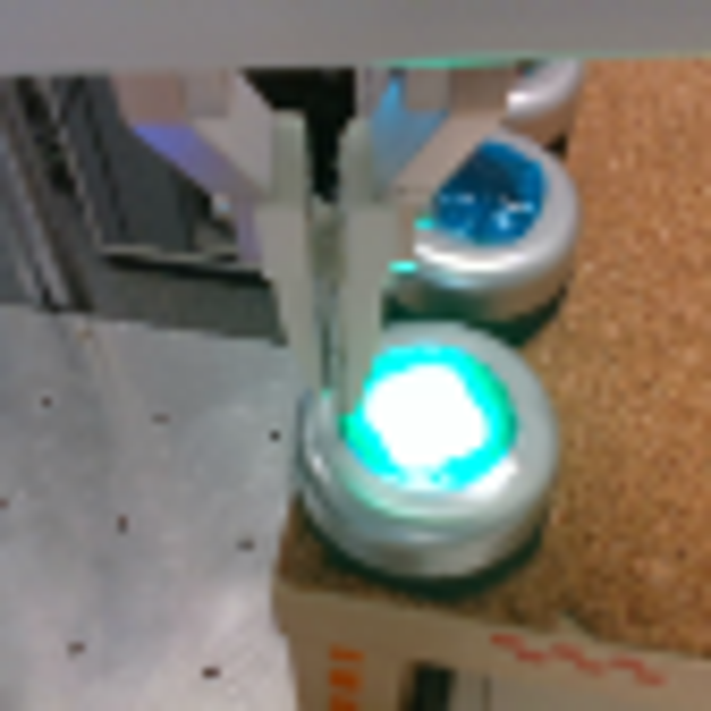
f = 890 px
<question>Report the depth value at the green light switch at 435,427. Answer in centimetres.</question>
<answer>about 21.2 centimeters</answer>
<question>The spot at pixel 537,435 is how far from the camera? Answer in centimetres.</question>
<answer>about 21.8 centimeters</answer>
<question>I'd like the distance from the camera to the spot at pixel 529,427. Answer in centimetres.</question>
<answer>about 21.8 centimeters</answer>
<question>Give me the range from the camera to the spot at pixel 21,351. Answer in centimetres.</question>
<answer>about 79.7 centimeters</answer>
<question>how far away is the spot at pixel 588,664 from the camera in this shot
Answer in centimetres.</question>
<answer>about 23.5 centimeters</answer>
<question>Depth estimate for the spot at pixel 579,529, please. Answer in centimetres.</question>
<answer>about 23.8 centimeters</answer>
<question>How far does the spot at pixel 342,613 lie from the point of view of this shot? Answer in centimetres.</question>
<answer>about 23.8 centimeters</answer>
<question>Q: distance between the spot at pixel 588,664 and the green light switch at 435,427? Answer in centimetres.</question>
<answer>about 7.9 centimeters</answer>
